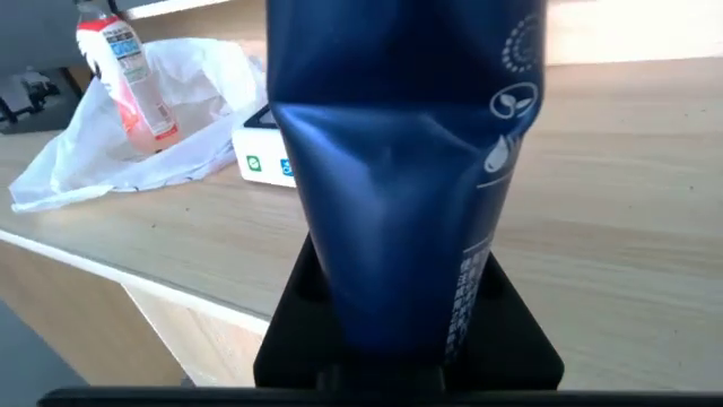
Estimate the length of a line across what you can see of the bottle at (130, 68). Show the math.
Actual size ≈ 6.5 cm
Opposite edges: (102, 84), (146, 60)
Size in the image = √((146 - 102)² + (84 - 60)²) = 50 px
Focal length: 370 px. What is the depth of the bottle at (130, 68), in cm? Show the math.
Depth = focal length · actual size / size in the image = 370 · 6.5 / 50 = 48.1 cm
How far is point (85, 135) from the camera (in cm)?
50.7
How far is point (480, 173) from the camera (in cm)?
5.0
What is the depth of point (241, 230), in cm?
33.0
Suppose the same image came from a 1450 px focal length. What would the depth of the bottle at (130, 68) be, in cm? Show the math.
Depth = focal length · actual size / size in the image = 1450 · 6.5 / 50 = 188.5 cm
